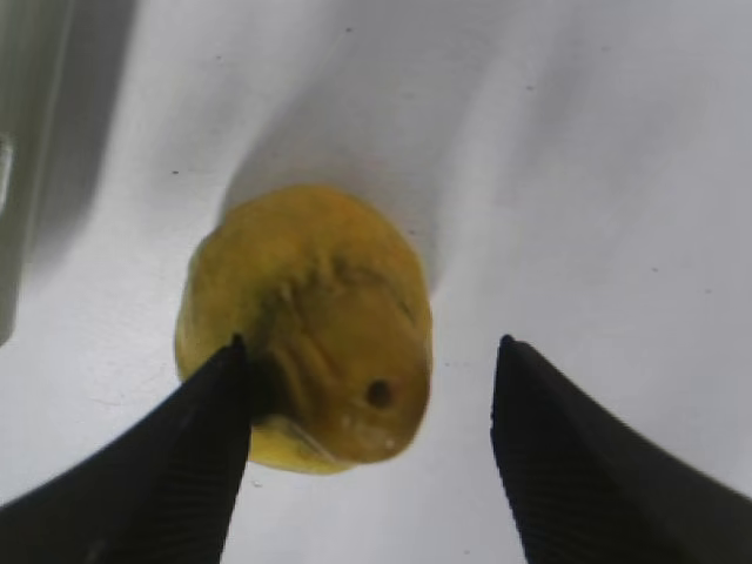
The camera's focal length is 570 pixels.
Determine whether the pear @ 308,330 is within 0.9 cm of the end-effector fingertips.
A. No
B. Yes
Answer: A.
